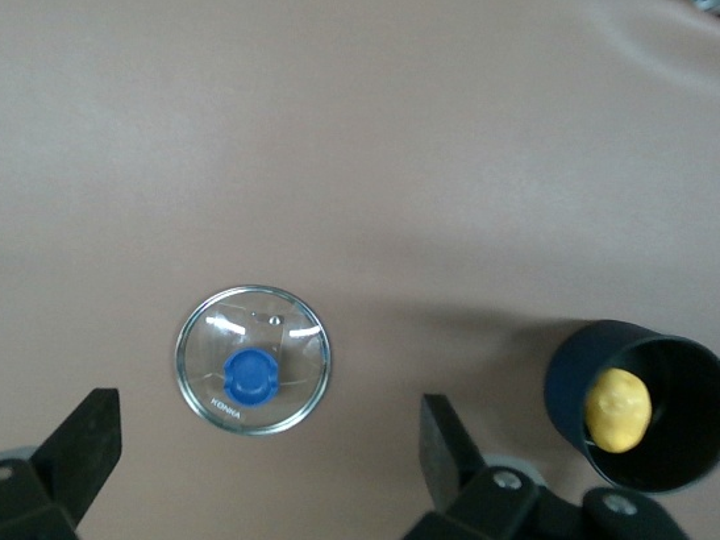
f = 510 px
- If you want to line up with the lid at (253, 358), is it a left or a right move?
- Going by the photo, left.
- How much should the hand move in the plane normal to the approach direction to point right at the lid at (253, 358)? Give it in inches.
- Move 1.6 inches left and 4.0 inches down.
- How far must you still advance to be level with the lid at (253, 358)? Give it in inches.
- 13.9 inches forward.
